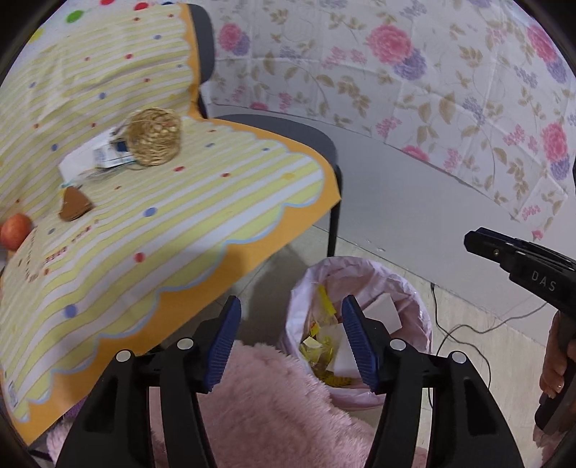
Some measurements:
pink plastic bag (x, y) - <410, 310>
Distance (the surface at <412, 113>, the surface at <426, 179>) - 19 centimetres
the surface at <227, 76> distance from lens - 58 centimetres
